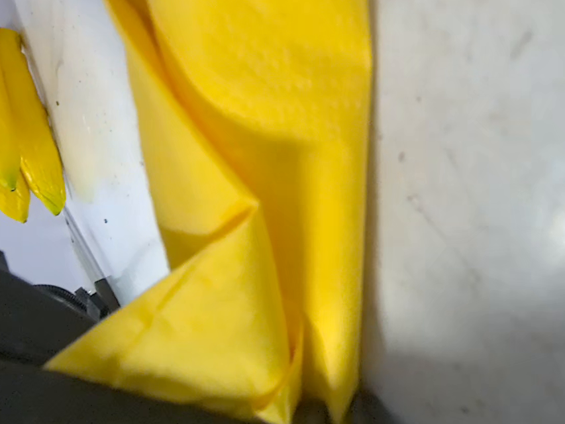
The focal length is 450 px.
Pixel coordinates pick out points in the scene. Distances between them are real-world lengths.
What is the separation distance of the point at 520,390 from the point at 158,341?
0.060 meters

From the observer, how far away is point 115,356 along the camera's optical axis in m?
0.088

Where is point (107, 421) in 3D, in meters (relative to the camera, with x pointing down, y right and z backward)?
(0.033, -0.029, -0.085)

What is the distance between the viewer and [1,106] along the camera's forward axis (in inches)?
16.29

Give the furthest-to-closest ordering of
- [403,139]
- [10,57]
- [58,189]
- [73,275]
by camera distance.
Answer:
[73,275], [58,189], [10,57], [403,139]

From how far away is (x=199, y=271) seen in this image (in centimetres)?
7.9

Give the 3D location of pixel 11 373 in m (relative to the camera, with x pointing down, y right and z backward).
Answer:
(0.026, -0.046, -0.086)

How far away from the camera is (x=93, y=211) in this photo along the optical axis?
0.380m

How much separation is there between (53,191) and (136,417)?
0.437 m

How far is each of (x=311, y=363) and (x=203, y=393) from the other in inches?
0.84

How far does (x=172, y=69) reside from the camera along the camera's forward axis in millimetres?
74

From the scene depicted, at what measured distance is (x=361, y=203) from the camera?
72 millimetres

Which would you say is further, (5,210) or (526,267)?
(5,210)

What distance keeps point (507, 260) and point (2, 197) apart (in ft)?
1.602

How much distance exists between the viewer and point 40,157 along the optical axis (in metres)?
0.450

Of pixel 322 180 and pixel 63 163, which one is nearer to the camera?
pixel 322 180

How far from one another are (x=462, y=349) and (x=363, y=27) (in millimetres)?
48

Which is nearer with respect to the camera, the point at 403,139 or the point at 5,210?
the point at 403,139

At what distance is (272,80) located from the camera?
6.5cm

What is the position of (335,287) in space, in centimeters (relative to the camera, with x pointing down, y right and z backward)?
(1.2, 1.0, -7.9)

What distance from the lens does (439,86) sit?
55mm

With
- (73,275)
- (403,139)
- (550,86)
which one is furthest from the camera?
(73,275)

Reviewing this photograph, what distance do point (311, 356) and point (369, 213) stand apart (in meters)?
0.029
